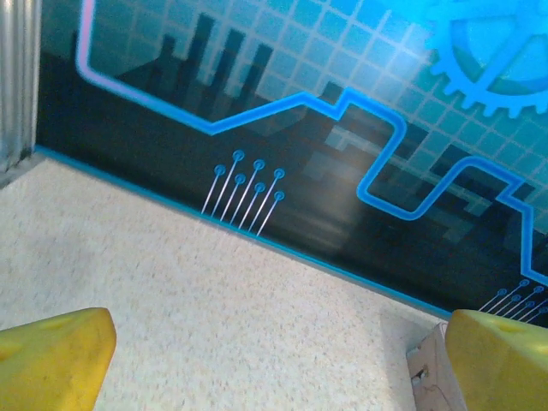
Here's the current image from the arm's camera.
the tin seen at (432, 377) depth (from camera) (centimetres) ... 46.6
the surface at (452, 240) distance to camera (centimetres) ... 61.0
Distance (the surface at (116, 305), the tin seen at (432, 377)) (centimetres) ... 43.8
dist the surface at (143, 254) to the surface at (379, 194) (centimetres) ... 38.9
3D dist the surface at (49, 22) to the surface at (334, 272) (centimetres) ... 60.4
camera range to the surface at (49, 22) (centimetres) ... 45.8
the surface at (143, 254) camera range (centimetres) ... 47.1
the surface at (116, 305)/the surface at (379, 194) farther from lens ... surface at (379, 194)
